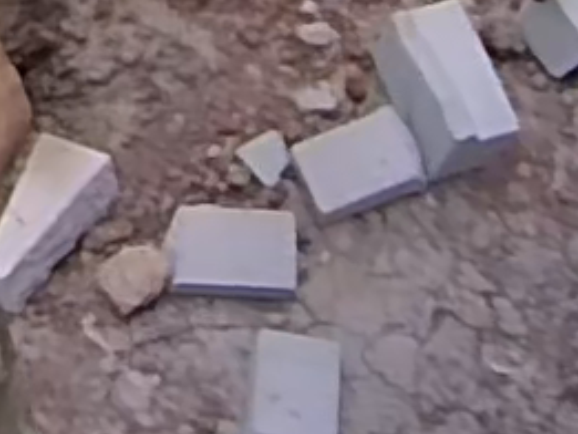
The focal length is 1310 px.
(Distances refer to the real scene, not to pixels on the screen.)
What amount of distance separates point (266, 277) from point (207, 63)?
1.018 feet

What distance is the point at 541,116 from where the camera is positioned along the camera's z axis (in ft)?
6.177

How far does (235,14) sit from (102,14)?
0.233 m

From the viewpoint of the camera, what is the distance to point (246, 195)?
171.0 centimetres

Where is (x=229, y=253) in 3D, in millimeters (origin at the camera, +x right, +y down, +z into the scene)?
(-74, 45, 1629)

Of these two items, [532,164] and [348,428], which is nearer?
[348,428]

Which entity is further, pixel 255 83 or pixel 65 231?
pixel 255 83

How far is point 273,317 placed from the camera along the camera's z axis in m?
1.657

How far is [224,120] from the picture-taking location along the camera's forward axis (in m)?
1.752

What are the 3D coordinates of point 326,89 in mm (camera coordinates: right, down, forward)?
(50, -171, 1791)

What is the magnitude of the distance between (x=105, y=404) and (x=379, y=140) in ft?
1.651

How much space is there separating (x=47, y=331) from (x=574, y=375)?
0.670m

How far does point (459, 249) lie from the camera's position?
1757 mm

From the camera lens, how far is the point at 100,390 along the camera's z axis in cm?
157.3

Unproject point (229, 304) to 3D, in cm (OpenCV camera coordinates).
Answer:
(-7.5, 11.0, 164.4)

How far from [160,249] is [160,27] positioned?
11.29 inches

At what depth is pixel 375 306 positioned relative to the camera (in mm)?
1665

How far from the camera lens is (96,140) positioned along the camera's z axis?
1683 millimetres

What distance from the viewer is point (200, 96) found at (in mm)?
1739

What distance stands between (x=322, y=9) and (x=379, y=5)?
3.37 inches

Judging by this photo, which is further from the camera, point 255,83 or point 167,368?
point 255,83
